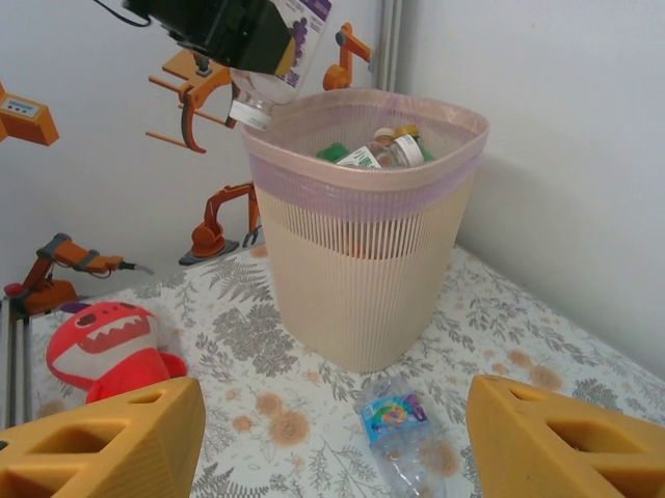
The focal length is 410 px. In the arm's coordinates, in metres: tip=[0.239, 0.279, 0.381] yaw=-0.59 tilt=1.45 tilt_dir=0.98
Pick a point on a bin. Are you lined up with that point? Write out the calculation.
Bin: pixel (364, 271)
Going straight down, the gripper lands: below the picture
Offset right in the picture ≈ 0.035 m
Offset up in the picture ≈ 0.292 m
Picture right, in the arm's axes = (cos(yaw), sin(yaw)) = (cos(-0.59), sin(-0.59)) = (0.831, -0.556)
Picture up, in the arm's axes = (-sin(yaw), cos(yaw)) = (0.556, 0.831)
Move = offset right * picture right + offset up * picture up = 0.035 * (0.831, -0.556) + 0.292 * (0.556, 0.831) = (0.191, 0.223) m
New position = tip + move = (0.239, 0.279) + (0.191, 0.223) = (0.430, 0.502) m
Distance to move = sqrt(0.191^2 + 0.223^2) = 0.294 m
Lined up (within 0.02 m)? 0.294 >= 0.02, so no
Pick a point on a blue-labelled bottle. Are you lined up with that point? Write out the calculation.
Blue-labelled bottle: pixel (398, 436)
Going straight down, the gripper lands: below the picture
Offset right in the picture ≈ 0.072 m
Offset up in the picture ≈ 0.188 m
Picture right, in the arm's axes = (cos(yaw), sin(yaw)) = (cos(-0.59), sin(-0.59)) = (0.831, -0.556)
Picture up, in the arm's axes = (-sin(yaw), cos(yaw)) = (0.556, 0.831)
Move = offset right * picture right + offset up * picture up = 0.072 * (0.831, -0.556) + 0.188 * (0.556, 0.831) = (0.164, 0.116) m
New position = tip + move = (0.239, 0.279) + (0.164, 0.116) = (0.403, 0.395) m
Distance to move = sqrt(0.164^2 + 0.116^2) = 0.201 m
Lined up (within 0.02 m)? 0.201 >= 0.02, so no
